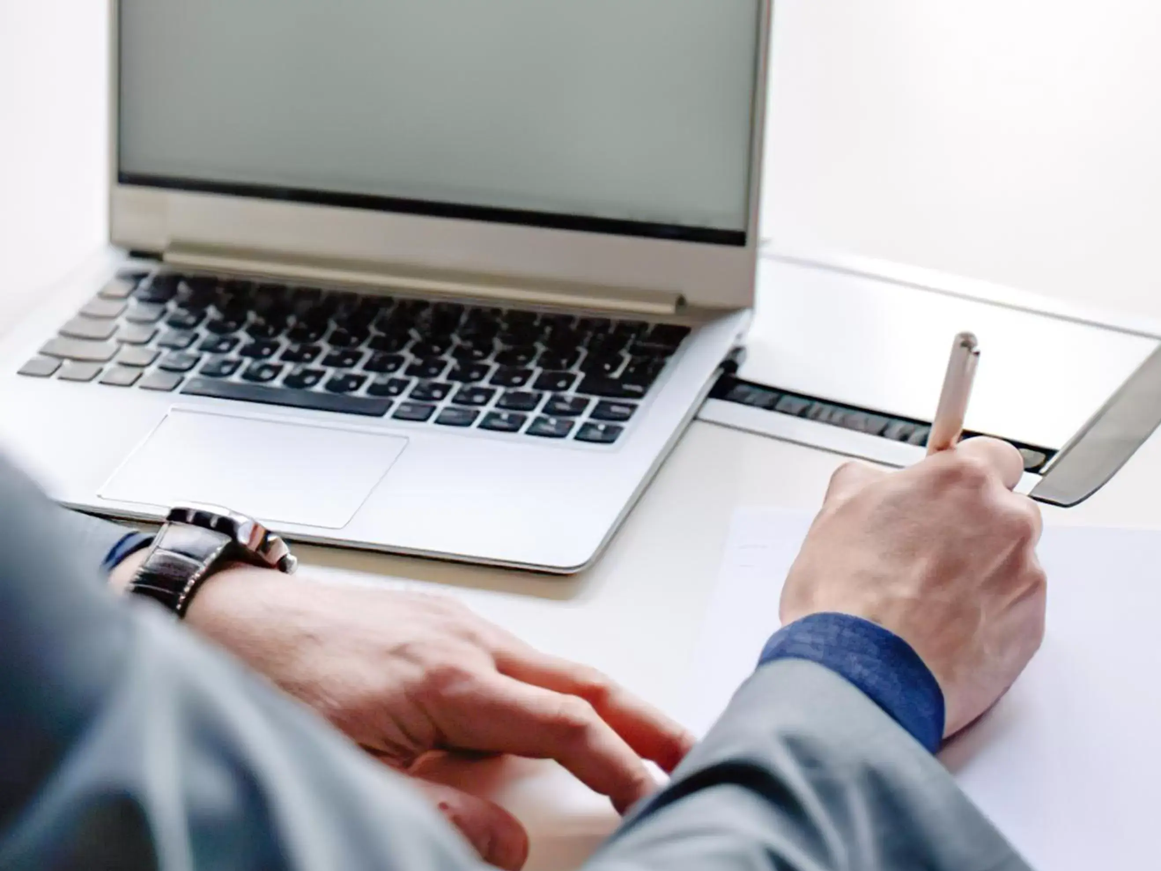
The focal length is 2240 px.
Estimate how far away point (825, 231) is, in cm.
121.1
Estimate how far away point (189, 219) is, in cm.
112.0
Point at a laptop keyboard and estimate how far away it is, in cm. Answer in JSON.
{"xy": [362, 353], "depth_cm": 105.1}
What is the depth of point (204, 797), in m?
0.56
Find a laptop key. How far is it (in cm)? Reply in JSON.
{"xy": [288, 398], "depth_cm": 102.1}
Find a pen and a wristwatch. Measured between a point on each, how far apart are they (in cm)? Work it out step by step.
Pen: pixel (954, 394), depth ≈ 88.6 cm
Wristwatch: pixel (204, 553), depth ≈ 88.0 cm
Offset in the image plane ≈ 30.1 cm
Depth offset = 88.6 - 88.0 = 0.6 cm
Straight-line distance = √(offset in the image plane² + depth offset²) = √(30.1² + 0.6²) = 30.1 cm
